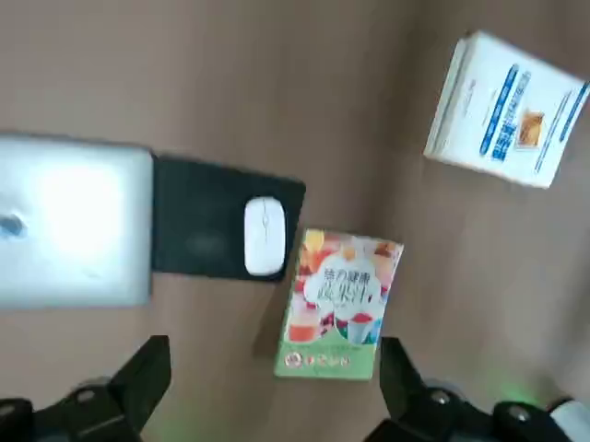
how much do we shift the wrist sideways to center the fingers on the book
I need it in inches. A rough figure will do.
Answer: 3 to the right
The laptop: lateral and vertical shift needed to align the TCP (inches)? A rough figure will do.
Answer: 10 to the left, 1 up
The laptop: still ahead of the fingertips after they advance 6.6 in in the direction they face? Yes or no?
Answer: Yes.
